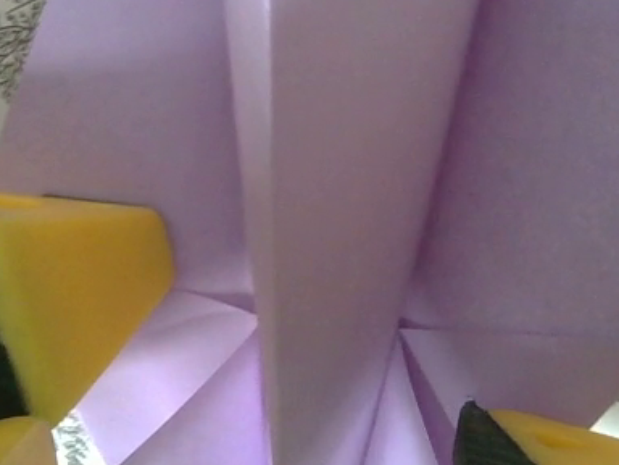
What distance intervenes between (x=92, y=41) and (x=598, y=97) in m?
0.08

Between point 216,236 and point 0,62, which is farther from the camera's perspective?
point 0,62

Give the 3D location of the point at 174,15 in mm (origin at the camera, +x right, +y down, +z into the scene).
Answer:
(-23, -37, 103)

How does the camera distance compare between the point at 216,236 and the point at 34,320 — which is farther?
the point at 216,236

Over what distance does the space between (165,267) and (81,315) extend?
0.02m

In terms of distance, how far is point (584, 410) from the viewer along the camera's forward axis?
0.356 feet

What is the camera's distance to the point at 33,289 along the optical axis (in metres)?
0.09

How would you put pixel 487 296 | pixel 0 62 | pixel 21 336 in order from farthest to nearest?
pixel 0 62, pixel 487 296, pixel 21 336

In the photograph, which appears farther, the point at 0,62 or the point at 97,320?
the point at 0,62

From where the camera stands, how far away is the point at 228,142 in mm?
112

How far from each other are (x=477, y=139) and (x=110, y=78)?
63mm

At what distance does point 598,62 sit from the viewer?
0.10 m

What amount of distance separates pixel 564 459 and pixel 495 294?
0.04m

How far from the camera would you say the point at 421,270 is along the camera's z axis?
0.11 metres

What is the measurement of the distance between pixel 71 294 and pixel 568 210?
7.9 centimetres

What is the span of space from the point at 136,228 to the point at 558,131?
0.234 ft

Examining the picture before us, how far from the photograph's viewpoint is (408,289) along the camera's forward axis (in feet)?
0.37

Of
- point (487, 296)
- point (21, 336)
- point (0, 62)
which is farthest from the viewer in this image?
point (0, 62)

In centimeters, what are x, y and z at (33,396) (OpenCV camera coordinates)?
(-4.1, 2.4, 9.0)

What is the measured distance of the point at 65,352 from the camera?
93mm

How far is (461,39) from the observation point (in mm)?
95

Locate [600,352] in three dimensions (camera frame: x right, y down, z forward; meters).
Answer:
(0.046, 0.019, 0.106)

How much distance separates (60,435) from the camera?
166 millimetres
